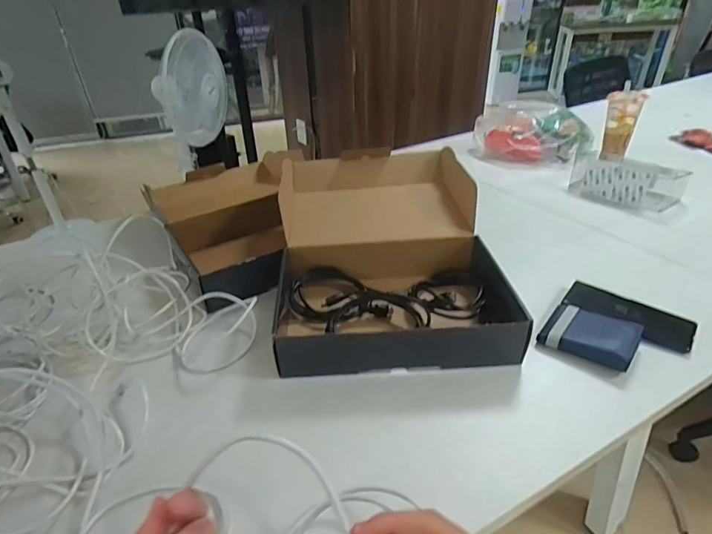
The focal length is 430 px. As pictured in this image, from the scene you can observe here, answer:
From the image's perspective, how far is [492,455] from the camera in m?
0.491

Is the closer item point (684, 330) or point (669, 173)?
point (684, 330)

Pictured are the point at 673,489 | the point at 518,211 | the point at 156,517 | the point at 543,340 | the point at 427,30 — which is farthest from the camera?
the point at 427,30

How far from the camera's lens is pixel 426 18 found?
2075 millimetres

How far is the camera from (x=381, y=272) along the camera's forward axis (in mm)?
754

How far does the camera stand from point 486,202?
0.937 metres

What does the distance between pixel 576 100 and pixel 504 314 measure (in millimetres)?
1574

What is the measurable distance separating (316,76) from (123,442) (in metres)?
2.217

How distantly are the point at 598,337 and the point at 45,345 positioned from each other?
80.8 centimetres

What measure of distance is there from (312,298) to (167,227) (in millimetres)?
330

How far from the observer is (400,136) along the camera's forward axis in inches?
90.43

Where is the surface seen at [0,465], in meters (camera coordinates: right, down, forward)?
(-0.413, 0.231, 0.469)

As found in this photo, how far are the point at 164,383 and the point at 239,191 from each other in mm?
698

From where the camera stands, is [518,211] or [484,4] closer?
[518,211]

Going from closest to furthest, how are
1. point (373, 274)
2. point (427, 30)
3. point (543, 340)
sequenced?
point (543, 340) → point (373, 274) → point (427, 30)

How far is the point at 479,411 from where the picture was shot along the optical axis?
0.540 m

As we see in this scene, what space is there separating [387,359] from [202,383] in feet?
0.846

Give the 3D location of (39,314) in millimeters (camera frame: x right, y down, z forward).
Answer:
(-550, 82, 707)

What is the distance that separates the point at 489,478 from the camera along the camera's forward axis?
0.465 meters

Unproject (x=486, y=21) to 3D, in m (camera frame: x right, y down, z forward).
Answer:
(0.664, -1.260, 2.247)

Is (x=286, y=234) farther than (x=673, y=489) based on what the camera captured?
No

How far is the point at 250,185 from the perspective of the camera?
3.822 feet

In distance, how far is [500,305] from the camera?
69.3 centimetres
